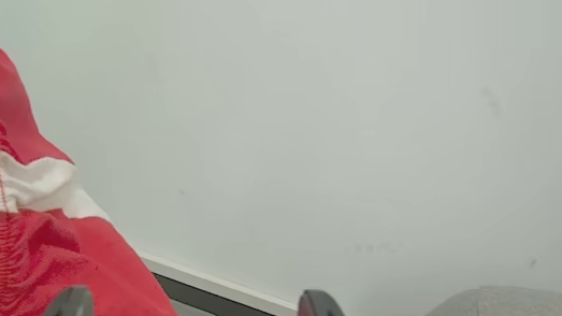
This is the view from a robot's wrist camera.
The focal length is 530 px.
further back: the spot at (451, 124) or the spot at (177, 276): The spot at (177, 276)
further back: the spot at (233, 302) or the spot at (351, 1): The spot at (233, 302)
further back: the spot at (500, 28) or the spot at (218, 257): The spot at (218, 257)
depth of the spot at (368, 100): 69.6 centimeters
